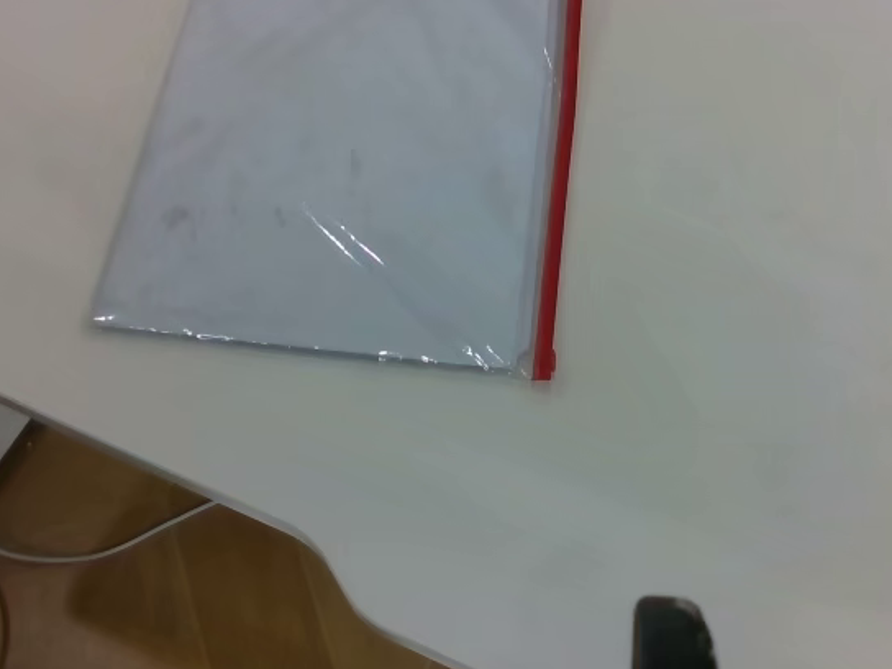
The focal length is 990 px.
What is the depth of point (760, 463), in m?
0.48
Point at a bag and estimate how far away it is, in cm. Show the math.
Pixel: (363, 174)
Edge pixels: (142, 150), (555, 187)
Apparent span = √((555 − 142)² + (187 − 150)²) = 415 px
Actual span ≈ 22.7 cm
Depth = focal length × actual span ÷ apparent span = 990 × 22.7 ÷ 415 = 54.2 cm
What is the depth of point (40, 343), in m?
0.50
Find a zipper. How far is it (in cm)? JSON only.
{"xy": [556, 189], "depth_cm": 54.5}
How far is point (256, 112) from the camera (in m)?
0.56
